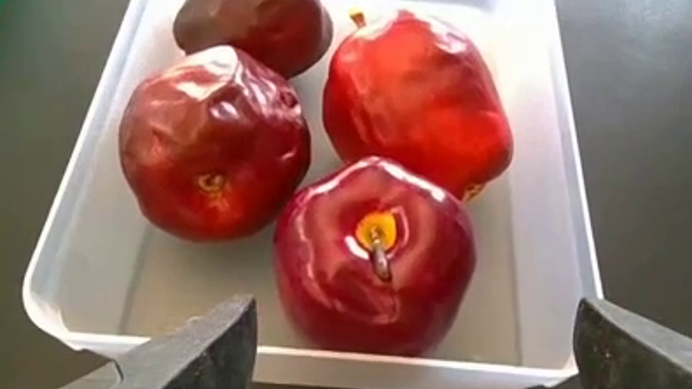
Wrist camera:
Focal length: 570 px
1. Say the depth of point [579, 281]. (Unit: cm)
19.4 cm
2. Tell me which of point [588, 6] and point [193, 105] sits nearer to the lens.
Point [193, 105]
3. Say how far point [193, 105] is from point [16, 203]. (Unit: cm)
12.7 cm
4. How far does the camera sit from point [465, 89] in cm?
21.9 cm
